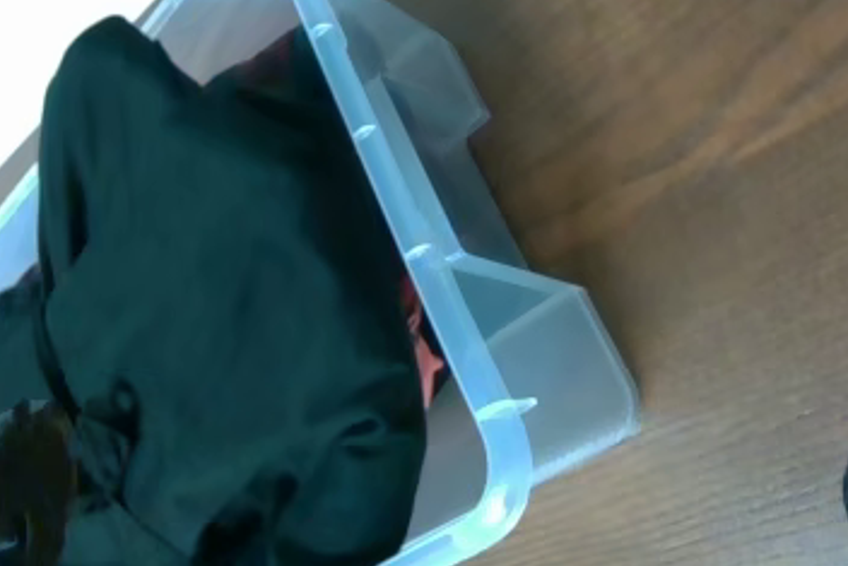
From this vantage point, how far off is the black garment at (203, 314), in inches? 11.6 inches
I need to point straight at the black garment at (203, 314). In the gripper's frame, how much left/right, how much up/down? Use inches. 3.9 inches left, 3.8 inches down
